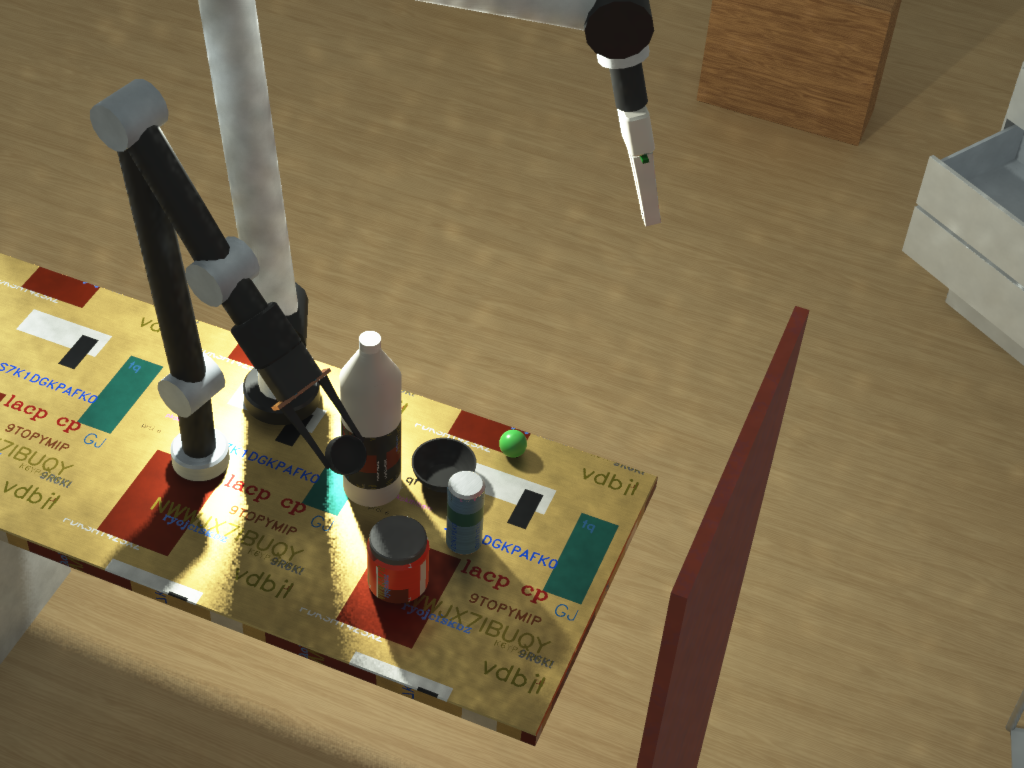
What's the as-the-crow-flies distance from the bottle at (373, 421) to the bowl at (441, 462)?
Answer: 22 cm
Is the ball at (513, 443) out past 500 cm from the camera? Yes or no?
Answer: no
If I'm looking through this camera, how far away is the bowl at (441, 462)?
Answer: 258 cm
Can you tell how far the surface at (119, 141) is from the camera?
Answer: 211 cm
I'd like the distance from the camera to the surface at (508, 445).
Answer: 257 cm
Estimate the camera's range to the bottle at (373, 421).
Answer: 238 cm
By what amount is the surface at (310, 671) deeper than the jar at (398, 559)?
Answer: 106 cm
